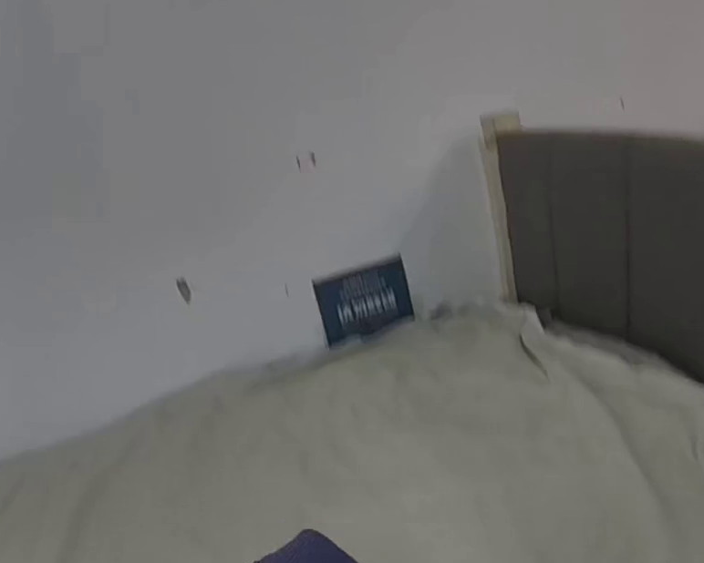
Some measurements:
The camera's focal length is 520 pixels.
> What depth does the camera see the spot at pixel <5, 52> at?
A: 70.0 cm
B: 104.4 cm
A
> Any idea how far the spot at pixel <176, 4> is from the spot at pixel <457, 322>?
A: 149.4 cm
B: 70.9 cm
B
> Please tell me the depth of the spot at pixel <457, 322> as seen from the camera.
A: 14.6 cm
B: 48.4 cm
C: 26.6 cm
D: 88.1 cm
D
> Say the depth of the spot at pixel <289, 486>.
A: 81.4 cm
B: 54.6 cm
B
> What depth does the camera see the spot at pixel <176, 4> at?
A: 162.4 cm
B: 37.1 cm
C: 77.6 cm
C
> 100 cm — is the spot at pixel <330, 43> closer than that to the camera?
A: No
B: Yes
B
